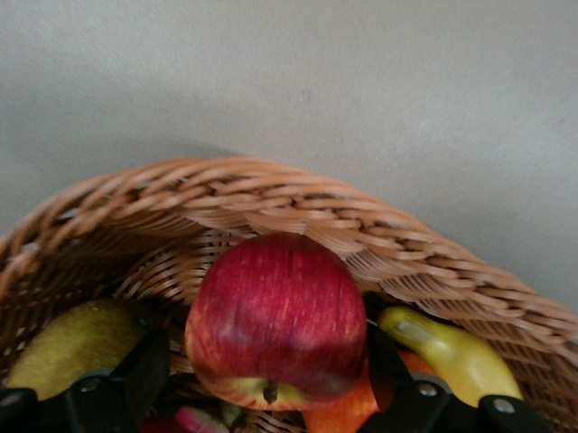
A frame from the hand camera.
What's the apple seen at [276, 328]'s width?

about 6.4 centimetres

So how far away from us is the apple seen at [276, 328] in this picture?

about 11.4 centimetres

